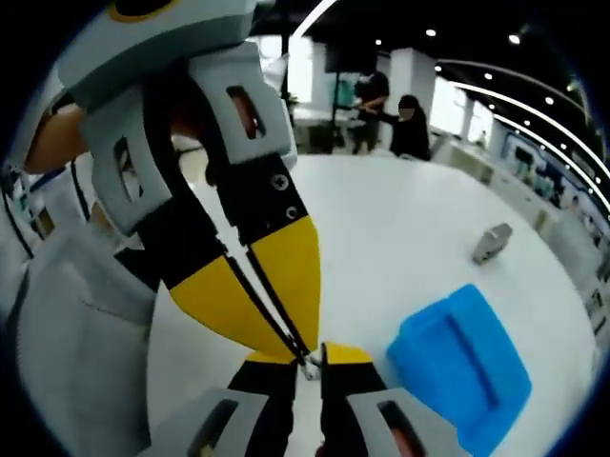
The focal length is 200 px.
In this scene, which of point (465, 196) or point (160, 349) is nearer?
point (160, 349)

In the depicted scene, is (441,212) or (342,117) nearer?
(441,212)

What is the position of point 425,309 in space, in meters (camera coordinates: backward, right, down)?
(-0.154, 0.107, 0.062)

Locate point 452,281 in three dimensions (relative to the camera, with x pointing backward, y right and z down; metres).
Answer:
(-0.243, 0.216, 0.060)

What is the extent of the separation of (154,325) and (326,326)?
0.648 ft

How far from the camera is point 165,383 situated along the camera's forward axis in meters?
0.123

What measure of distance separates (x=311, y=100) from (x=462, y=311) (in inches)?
159.78

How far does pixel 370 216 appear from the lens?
357 millimetres

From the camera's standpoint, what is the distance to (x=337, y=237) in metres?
0.305

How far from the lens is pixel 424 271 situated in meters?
0.257

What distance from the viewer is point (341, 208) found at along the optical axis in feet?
1.219

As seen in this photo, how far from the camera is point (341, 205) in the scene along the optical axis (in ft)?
1.251

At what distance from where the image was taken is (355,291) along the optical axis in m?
0.230

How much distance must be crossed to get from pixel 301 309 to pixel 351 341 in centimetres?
14.9

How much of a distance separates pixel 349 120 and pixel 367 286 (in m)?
1.961

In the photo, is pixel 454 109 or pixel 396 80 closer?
pixel 396 80

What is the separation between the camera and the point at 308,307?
0.211ft

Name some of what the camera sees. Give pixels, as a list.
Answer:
- tweezers [311,368]
